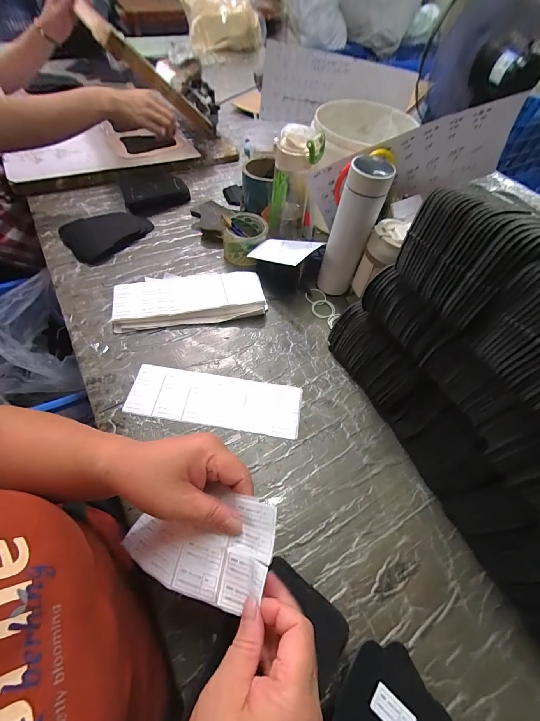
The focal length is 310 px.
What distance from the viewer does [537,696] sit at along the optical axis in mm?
311

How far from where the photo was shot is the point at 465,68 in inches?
37.28

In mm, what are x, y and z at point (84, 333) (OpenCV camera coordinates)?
(-305, -44, 508)

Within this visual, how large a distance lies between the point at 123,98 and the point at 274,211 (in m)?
0.351

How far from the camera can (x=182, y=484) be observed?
24.3cm

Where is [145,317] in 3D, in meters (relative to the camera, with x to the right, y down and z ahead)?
(-0.210, -0.073, 0.523)

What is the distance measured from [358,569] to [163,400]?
33.1cm

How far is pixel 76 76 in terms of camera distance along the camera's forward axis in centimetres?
101.7

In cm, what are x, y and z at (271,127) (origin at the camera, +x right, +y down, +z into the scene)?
(0.4, -53.3, 70.9)

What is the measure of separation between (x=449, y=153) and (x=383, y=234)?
20.9cm

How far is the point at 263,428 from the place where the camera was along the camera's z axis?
1.466ft

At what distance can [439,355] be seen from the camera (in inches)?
13.85

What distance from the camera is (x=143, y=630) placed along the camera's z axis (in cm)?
31.8

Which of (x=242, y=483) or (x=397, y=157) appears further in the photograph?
(x=397, y=157)

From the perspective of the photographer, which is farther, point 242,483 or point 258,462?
point 258,462

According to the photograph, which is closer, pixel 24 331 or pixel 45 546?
pixel 45 546

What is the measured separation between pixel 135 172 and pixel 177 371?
0.594m

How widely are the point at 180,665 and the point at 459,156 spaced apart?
2.618ft

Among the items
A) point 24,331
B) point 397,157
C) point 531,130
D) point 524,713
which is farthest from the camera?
point 531,130

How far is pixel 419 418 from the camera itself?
41.2cm

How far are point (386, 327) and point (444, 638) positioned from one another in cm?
35.2

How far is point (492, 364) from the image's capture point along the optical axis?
0.970ft

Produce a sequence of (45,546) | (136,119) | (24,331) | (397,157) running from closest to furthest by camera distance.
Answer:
1. (45,546)
2. (397,157)
3. (136,119)
4. (24,331)
